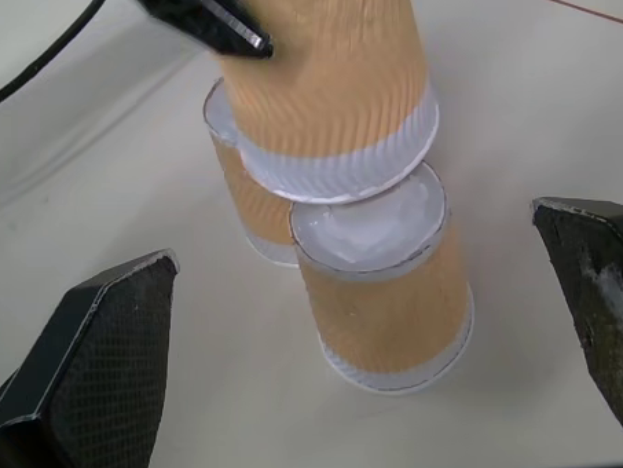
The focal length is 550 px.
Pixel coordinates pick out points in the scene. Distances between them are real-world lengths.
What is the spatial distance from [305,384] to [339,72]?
14.4 centimetres

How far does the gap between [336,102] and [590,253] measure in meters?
0.076

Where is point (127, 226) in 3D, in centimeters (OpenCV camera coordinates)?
(-10.2, -0.4, 30.0)

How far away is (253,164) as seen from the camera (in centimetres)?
16.2

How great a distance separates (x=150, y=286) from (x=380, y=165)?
81 mm

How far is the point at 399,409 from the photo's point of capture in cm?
22.2

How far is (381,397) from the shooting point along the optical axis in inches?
8.88

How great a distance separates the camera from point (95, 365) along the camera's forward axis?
0.228 ft

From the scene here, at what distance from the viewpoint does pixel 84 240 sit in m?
0.300

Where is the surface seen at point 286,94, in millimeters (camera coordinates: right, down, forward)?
(-6, -35, 137)

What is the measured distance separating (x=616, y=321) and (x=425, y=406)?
0.508 ft

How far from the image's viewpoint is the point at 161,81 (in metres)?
0.370

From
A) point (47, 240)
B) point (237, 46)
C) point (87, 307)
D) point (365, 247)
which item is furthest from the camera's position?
point (47, 240)

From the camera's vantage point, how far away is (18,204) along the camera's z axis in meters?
0.323

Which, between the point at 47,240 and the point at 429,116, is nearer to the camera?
the point at 429,116

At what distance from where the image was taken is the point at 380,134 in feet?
0.480

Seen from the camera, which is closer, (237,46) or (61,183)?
(237,46)

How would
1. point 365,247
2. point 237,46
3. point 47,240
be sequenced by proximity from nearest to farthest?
point 237,46, point 365,247, point 47,240

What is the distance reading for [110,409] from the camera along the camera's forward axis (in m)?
0.072

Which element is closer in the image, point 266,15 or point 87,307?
point 87,307

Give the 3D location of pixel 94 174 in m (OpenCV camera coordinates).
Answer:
(-0.133, -0.037, 0.328)

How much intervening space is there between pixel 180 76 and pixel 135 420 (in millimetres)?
329

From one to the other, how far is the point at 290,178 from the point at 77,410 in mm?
100
